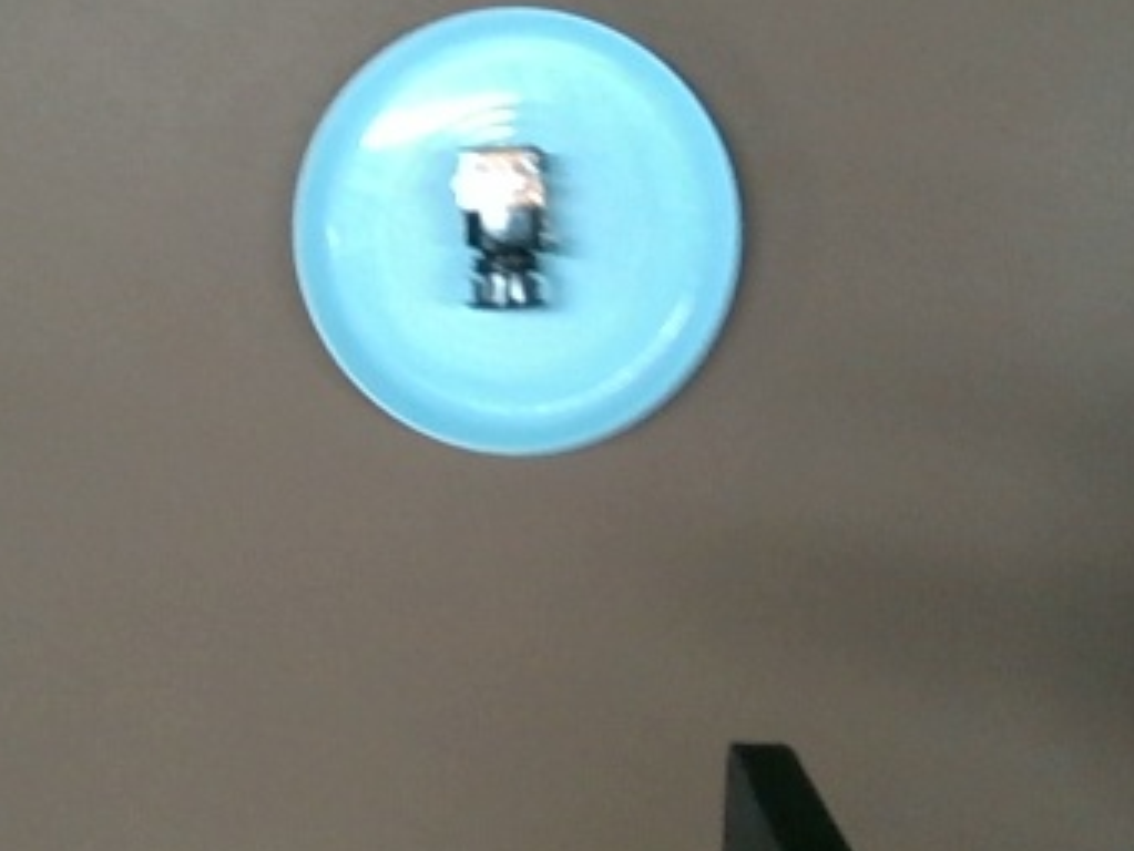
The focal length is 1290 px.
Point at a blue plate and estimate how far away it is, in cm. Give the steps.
Location: (640, 260)
Opposite edges: (359, 73), (676, 390)
Span in pixels = √((676 − 359)² + (390 − 73)²) = 448 px
Physical span ≈ 18.7 cm
Depth = focal length × physical span / span in pixels = 1290 × 18.7 / 448 = 53.8 cm
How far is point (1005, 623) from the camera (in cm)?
53.4
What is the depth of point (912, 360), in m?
0.531
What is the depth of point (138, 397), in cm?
58.8
